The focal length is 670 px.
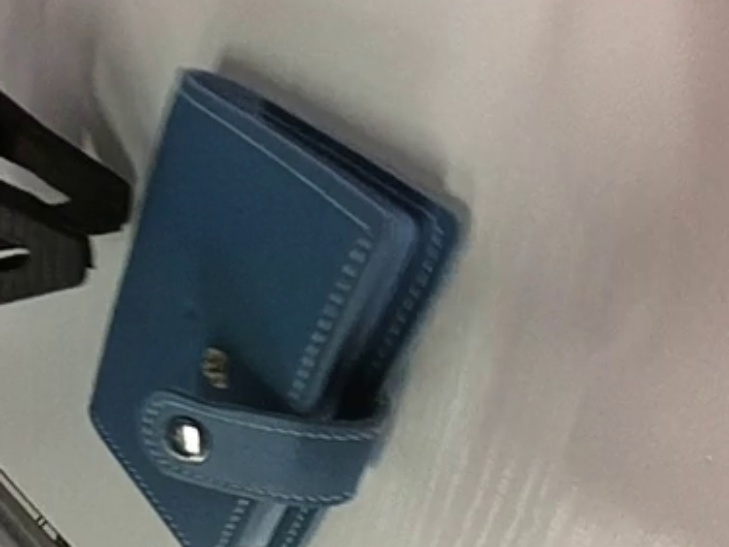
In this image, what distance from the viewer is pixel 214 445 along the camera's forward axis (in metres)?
0.130

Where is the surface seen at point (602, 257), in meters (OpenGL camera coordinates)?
(0.042, 0.003, -0.112)

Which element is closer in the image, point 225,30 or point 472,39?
point 472,39

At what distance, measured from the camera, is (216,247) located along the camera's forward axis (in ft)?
0.465

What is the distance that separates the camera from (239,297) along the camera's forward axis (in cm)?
13.8

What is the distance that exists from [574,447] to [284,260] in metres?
0.066

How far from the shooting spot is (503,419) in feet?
0.415

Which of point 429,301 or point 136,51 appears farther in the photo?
point 136,51

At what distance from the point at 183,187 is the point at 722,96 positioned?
113mm

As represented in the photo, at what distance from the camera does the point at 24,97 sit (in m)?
0.223

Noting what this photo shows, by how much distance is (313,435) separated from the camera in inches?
4.95

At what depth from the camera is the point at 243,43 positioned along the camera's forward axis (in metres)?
0.155

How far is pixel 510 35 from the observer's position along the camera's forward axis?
116 mm

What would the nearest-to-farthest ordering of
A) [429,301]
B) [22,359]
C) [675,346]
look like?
[675,346], [429,301], [22,359]

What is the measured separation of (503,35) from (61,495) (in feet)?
0.776

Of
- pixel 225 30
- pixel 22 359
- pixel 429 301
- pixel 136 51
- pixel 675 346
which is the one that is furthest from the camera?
pixel 22 359

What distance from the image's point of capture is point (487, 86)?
0.120 m

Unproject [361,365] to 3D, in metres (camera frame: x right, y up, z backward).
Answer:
(-0.001, -0.018, -0.131)

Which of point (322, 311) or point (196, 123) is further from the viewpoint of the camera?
point (196, 123)

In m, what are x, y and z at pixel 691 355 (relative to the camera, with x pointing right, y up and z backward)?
(0.056, -0.013, -0.104)

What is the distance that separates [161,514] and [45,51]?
164mm

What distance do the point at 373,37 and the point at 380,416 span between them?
7.8cm

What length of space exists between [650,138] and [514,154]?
0.084 ft
